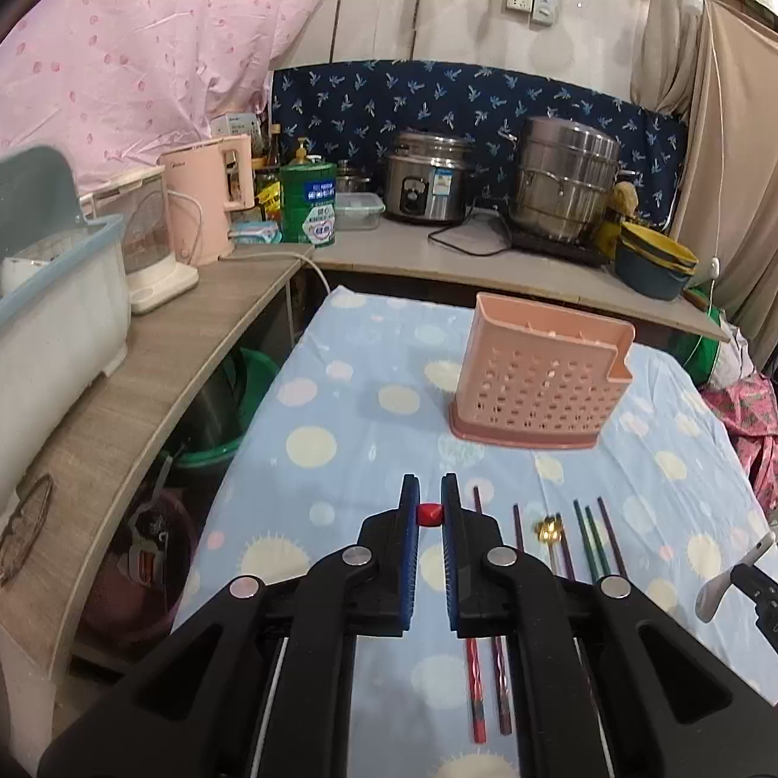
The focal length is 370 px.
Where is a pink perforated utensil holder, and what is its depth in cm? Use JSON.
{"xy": [543, 379], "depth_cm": 34.6}
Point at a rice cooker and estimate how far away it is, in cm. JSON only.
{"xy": [429, 169], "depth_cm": 82.7}
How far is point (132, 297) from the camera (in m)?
0.43
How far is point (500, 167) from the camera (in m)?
1.06
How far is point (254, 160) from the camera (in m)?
0.88
